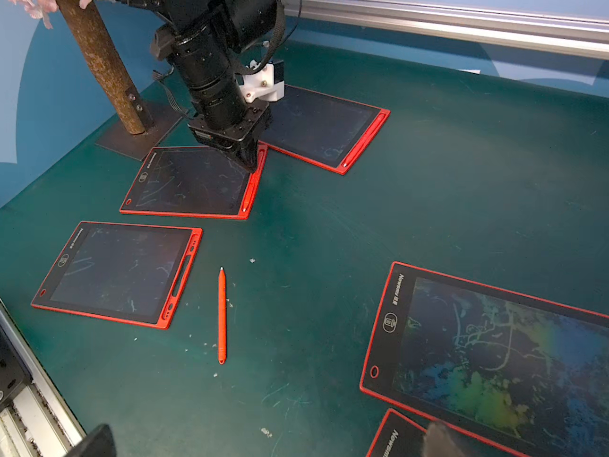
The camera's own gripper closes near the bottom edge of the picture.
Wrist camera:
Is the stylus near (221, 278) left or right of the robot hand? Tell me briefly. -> Left, that's it.
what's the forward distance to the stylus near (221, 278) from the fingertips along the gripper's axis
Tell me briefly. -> 30.0 centimeters ahead.
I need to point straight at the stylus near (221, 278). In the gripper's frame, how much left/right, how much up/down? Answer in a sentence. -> Go 5.5 centimeters left and 11.1 centimeters down.
